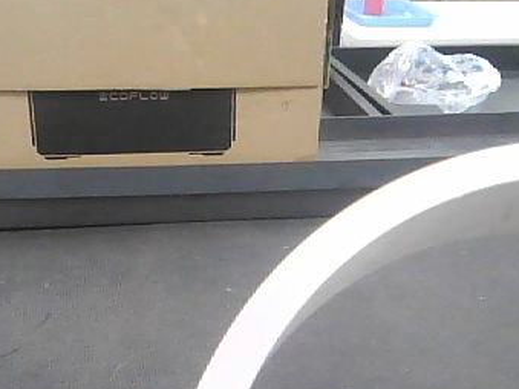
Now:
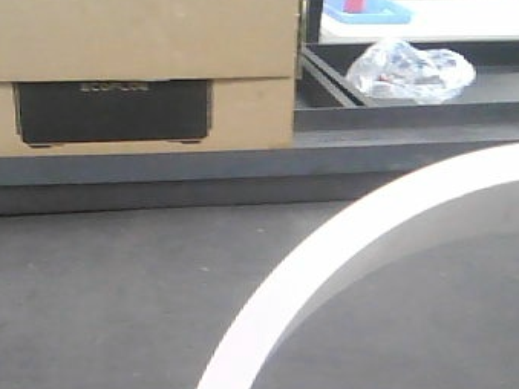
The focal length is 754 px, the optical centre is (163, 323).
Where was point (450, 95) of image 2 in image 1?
[476, 102]
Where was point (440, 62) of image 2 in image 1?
[465, 67]
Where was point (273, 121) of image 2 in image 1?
[299, 133]
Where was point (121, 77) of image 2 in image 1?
[141, 86]
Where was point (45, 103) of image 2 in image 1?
[61, 113]
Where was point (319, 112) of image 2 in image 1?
[343, 121]
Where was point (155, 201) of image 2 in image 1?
[174, 214]
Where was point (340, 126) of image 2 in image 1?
[365, 136]
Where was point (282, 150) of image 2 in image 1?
[308, 163]
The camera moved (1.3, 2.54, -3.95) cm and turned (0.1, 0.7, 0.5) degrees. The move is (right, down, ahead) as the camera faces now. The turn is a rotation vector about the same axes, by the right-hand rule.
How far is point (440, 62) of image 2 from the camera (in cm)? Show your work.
Match in image 1: (465, 67)
Lens distortion: small
With the camera's turn undone = (465, 67) rotated by (-0.1, -0.7, -0.5) degrees = (452, 67)
Disparity in x = 452 − 440 = 12 px
Pixels from centre = 452 − 163 = 289 px
Depth = (focal length × move right − pixels from centre × move ahead) ÷ disparity = (754 × 1.3 − 289 × (-3.95)) ÷ 12 = (980.2 − (-1141.55)) ÷ 12 = 2121.75 ÷ 12 = 176.8 cm
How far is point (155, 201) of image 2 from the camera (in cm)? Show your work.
Match in image 1: (174, 214)
Lens distortion: small
With the camera's turn undone = (174, 214) rotated by (-0.1, -0.7, -0.5) degrees = (164, 215)
Disparity in y = 215 − 201 = 14 px
Pixels from centre = 215 − 323 = -108 px
Depth = (focal length × move down − pixels from centre × move ahead) ÷ disparity = (754 × 2.54 − (-108) × (-3.95)) ÷ 14 = (1915.16 − 426.6) ÷ 14 = 1488.56 ÷ 14 = 106.3 cm
